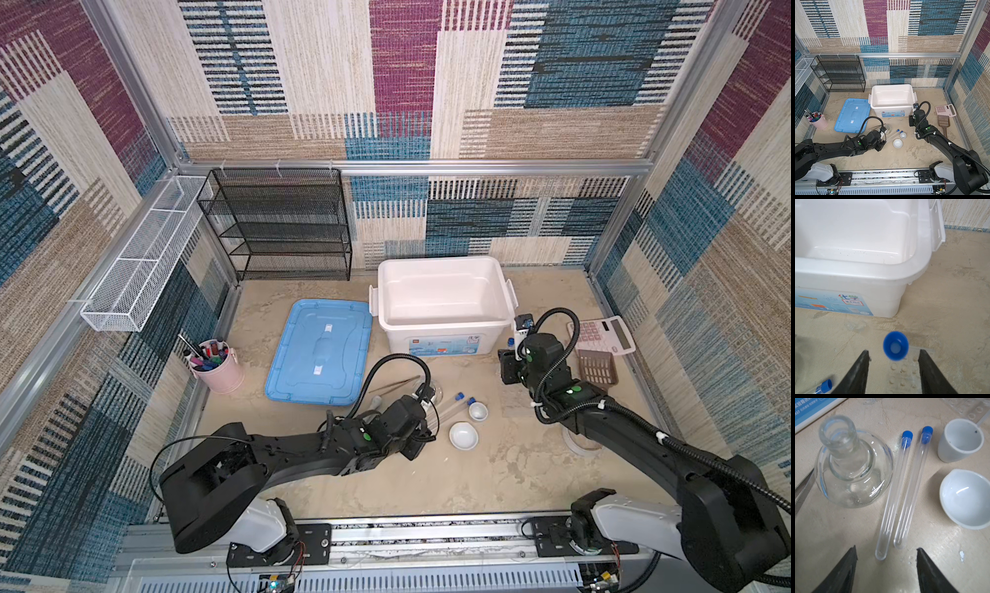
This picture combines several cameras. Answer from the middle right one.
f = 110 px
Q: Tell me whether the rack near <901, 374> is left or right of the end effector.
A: Right, that's it.
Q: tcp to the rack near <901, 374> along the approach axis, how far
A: I'd say 0.053 m.
